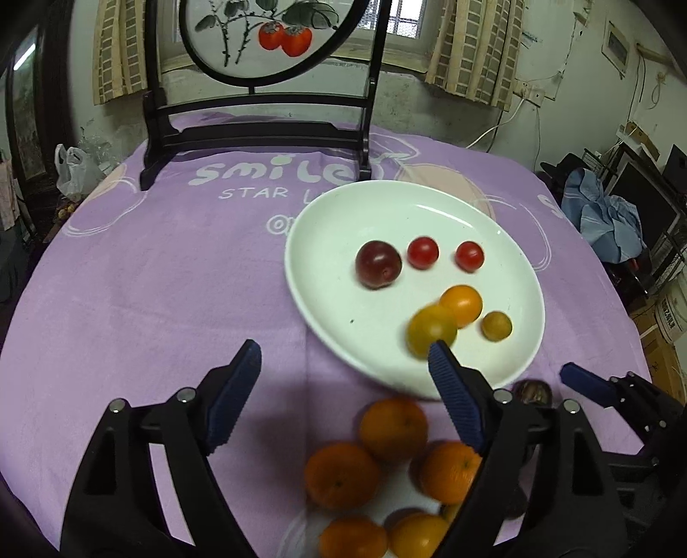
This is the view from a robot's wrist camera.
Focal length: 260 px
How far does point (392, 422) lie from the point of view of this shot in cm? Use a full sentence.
The estimated depth of point (392, 422) from the camera is 13.3 centimeters.

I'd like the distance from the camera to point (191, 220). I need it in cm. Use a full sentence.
The range from the camera to point (191, 220) is 26.0 centimeters.

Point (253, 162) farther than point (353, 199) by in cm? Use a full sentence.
Subtracting the depth of point (353, 199) from that of point (253, 162) gives 6.7 centimeters.

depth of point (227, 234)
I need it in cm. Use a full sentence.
Point (227, 234) is at a depth of 25.3 centimeters.

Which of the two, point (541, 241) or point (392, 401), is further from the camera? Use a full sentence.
Looking at point (541, 241) and point (392, 401), the one further back is point (541, 241).

